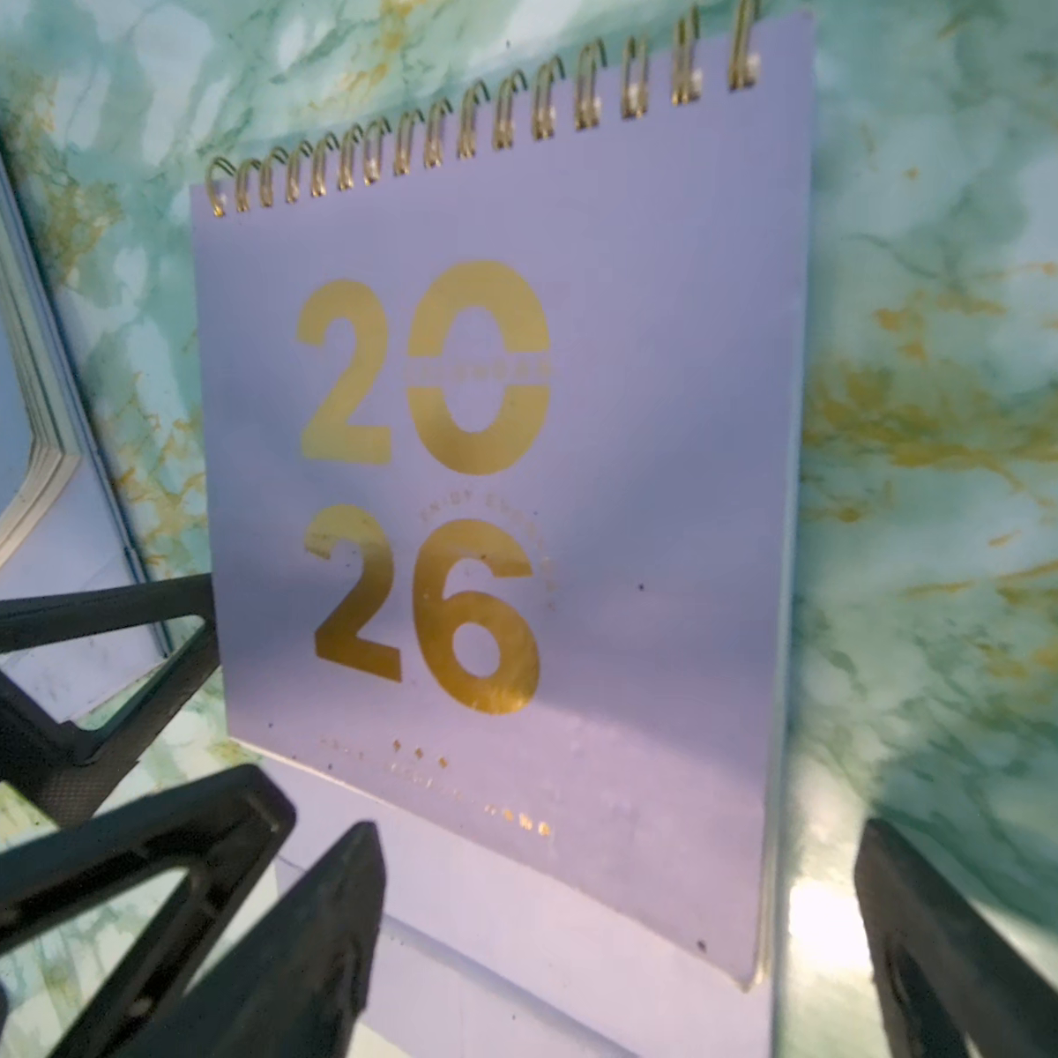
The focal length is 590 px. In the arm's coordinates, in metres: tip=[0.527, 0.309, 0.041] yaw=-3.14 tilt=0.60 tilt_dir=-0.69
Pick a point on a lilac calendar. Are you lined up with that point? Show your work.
Lilac calendar: at (502, 310)
Spot straight below the gripper: (647, 803)
Error right in the image: about -0.028 m
Error up in the image: about 0.085 m
Image right, in the arm's axes = (cos(yaw), sin(yaw)) = (cos(-3.14), sin(-3.14)) = (-1.000, -0.002)
Image up, in the arm's axes = (-sin(yaw), cos(yaw)) = (0.002, -1.000)
Move = error right * image right + error up * image up = -0.028 * (-1.000, -0.002) + 0.085 * (0.002, -1.000) = (0.028, -0.085) m
New position = tip + move = (0.527, 0.309) + (0.028, -0.085) = (0.555, 0.224) m
Distance to move = sqrt(0.028^2 + (-0.085)^2) = 0.089 m
Lined up (within 0.02 m)? 0.089 >= 0.02, so no
